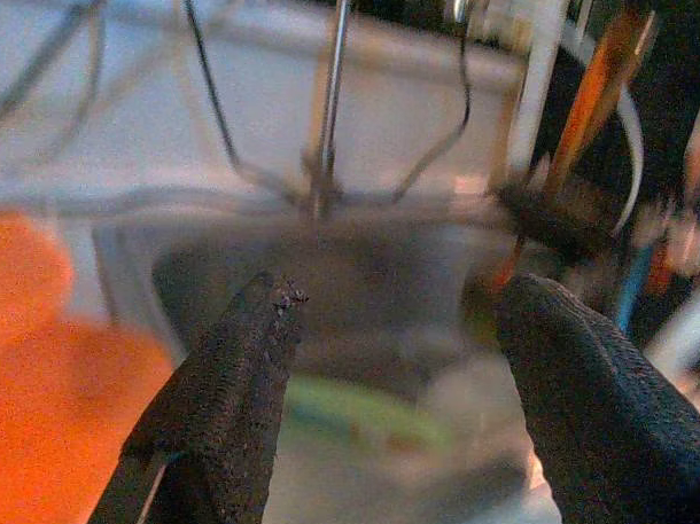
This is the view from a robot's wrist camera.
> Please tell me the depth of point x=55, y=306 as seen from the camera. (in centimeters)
19.7cm.
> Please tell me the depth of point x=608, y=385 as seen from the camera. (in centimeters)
6.6cm.
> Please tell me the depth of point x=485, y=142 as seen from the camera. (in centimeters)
79.5cm.
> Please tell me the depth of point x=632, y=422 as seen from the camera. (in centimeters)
6.1cm.
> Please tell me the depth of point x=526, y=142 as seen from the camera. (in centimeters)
70.1cm.
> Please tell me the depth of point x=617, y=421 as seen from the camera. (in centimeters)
6.3cm.
